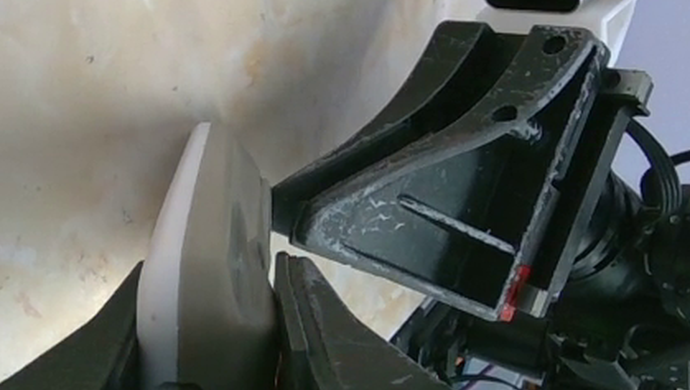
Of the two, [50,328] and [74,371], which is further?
[50,328]

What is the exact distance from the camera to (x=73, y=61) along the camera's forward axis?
0.547 ft

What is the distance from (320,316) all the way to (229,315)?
0.019 m

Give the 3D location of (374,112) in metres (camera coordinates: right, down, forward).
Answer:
(0.012, -0.038, 0.338)

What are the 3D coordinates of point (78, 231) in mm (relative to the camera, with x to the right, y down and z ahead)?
(-72, 10, 183)

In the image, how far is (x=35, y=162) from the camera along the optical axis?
0.537ft

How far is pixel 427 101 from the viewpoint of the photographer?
25.0cm

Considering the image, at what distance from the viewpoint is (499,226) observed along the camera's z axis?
247 mm

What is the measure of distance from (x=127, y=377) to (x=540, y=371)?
1.505 ft

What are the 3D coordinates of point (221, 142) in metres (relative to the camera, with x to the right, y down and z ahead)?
(-0.028, -0.012, 0.157)

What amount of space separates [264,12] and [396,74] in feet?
0.412

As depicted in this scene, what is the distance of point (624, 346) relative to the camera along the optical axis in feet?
1.140

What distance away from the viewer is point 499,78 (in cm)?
24.8

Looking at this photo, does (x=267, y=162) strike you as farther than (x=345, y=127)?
No

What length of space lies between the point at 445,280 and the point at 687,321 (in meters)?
0.147

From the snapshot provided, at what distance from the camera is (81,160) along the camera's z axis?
17.8 centimetres

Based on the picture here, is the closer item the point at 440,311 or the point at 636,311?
the point at 636,311

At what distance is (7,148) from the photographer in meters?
0.155

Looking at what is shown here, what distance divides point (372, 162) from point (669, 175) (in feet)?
0.450

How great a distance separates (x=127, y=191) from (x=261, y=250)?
80mm

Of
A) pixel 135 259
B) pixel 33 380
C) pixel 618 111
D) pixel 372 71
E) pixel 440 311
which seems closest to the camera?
pixel 33 380

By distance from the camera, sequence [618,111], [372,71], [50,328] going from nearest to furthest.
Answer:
[50,328], [618,111], [372,71]

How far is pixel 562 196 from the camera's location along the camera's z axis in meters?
0.259
